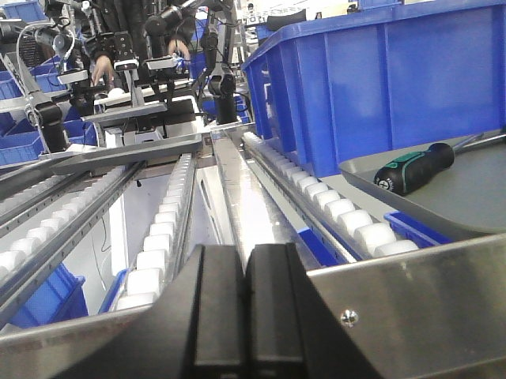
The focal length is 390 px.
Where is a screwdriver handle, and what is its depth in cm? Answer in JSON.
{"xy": [413, 168], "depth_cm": 33.1}
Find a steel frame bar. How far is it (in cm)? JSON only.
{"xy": [427, 309], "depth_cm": 19.0}
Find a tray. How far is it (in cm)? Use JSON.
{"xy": [474, 189], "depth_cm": 32.6}
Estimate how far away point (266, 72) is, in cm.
60.4
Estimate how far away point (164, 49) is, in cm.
118.4
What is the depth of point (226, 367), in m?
0.07
